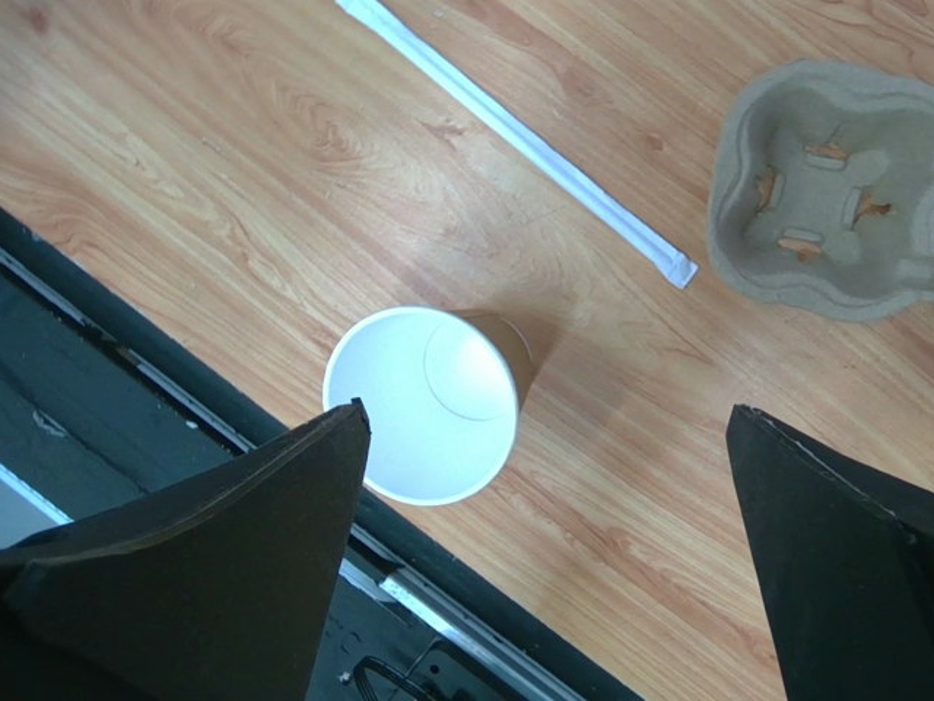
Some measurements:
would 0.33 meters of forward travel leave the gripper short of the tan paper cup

no

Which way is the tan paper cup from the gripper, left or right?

From what I can see, left.

